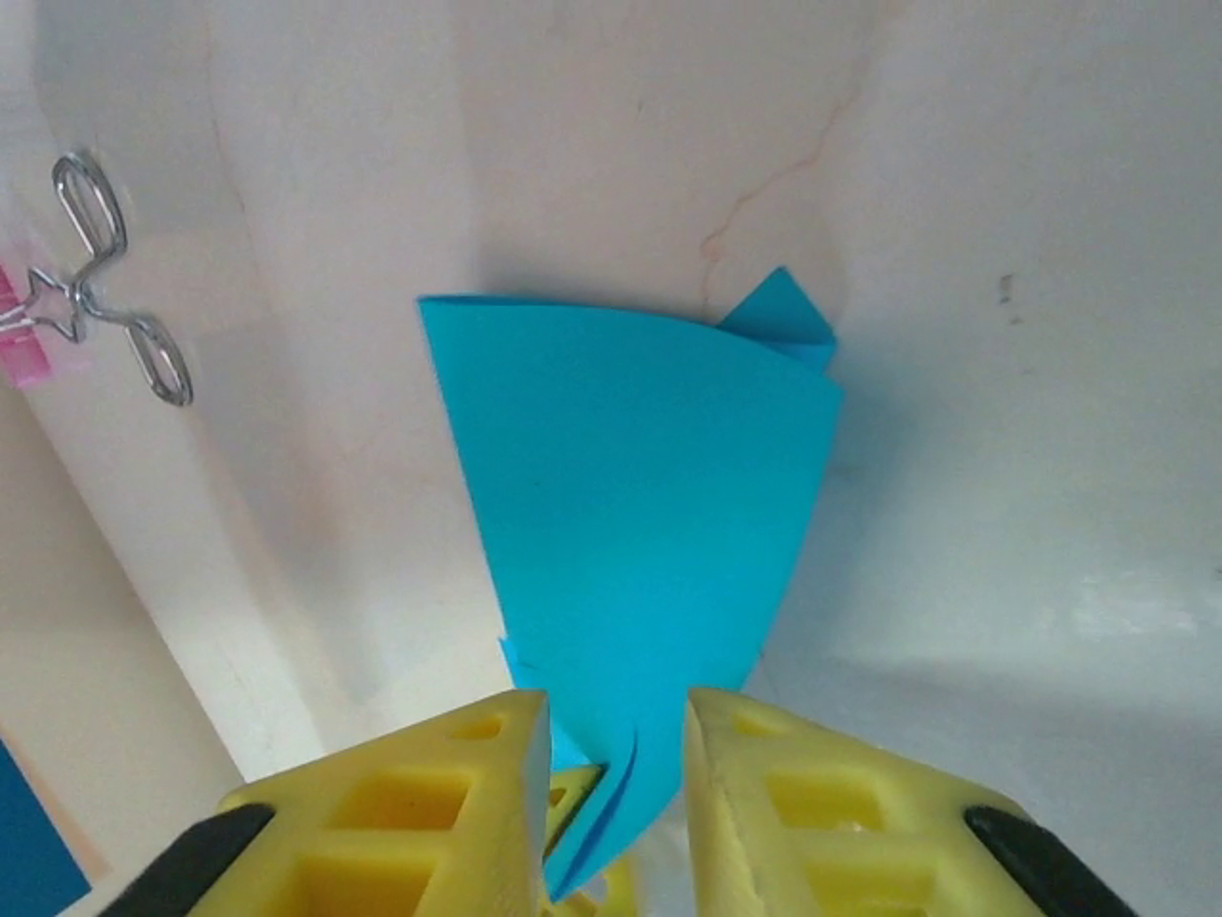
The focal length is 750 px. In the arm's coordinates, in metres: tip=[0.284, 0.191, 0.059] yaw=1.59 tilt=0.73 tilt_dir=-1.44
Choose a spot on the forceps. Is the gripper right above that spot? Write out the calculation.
Forceps: pixel (88, 293)
Where the gripper would land: (805, 555)
Gap right in the picture: about -0.384 m
Gap up in the picture: about -0.041 m (measured parallel to the ground, though from here the point appears above the landing spot)
Picture right, in the arm's axes = (cos(yaw), sin(yaw)) = (cos(1.59), sin(1.59)) = (-0.019, 1.000)
Picture up, in the arm's axes = (-sin(yaw), cos(yaw)) = (-1.000, -0.019)
Move = gap right * picture right + gap up * picture up = -0.384 * (-0.019, 1.000) + (-0.041) * (-1.000, -0.019) = (0.048, -0.383) m
New position = tip + move = (0.284, 0.191) + (0.048, -0.383) = (0.332, -0.192) m
Distance to move = sqrt(0.048^2 + (-0.383)^2) = 0.386 m
Lined up (within 0.02 m)? 0.386 >= 0.02, so no
